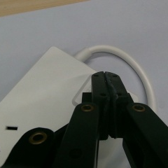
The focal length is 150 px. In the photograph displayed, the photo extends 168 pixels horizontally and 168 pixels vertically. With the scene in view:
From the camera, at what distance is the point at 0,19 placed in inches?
6.78

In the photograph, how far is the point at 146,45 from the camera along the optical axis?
16.3 cm

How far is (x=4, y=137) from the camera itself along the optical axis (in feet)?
0.341

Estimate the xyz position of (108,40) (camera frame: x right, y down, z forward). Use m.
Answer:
(0.027, -0.047, 0.164)

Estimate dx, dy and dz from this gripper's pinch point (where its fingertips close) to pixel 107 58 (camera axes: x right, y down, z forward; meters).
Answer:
(0.007, -0.028, 0.045)

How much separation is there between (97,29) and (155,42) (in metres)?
0.067

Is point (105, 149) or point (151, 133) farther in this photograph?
point (105, 149)

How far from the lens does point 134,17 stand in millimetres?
178

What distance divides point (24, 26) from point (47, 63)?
73 mm

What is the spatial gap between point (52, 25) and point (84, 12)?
42 mm

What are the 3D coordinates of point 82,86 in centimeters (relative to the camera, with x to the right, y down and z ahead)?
(-0.1, 0.2, 11.7)

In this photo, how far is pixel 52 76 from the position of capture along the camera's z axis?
0.121 meters

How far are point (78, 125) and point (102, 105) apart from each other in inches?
0.84

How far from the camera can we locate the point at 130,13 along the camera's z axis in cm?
18.0

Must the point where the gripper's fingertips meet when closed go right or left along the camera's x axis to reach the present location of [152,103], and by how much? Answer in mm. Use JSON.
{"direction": "right", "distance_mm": 43}

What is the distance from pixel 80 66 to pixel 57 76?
0.020 m

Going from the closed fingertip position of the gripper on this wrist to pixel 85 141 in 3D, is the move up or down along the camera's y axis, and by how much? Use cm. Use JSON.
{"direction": "down", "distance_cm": 1.9}

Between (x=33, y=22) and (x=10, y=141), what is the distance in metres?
0.127

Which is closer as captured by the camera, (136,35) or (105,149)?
(105,149)

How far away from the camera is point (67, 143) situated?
5.5 centimetres

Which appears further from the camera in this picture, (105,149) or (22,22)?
(22,22)

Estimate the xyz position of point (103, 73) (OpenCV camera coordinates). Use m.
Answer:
(0.013, -0.007, 0.103)

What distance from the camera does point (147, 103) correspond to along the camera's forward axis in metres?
0.138

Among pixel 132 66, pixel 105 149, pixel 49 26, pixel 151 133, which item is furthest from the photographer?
pixel 49 26

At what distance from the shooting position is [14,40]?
16.2cm

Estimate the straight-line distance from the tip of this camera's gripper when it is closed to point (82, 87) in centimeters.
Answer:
1.9

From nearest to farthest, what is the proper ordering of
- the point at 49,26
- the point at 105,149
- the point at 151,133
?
the point at 151,133 → the point at 105,149 → the point at 49,26
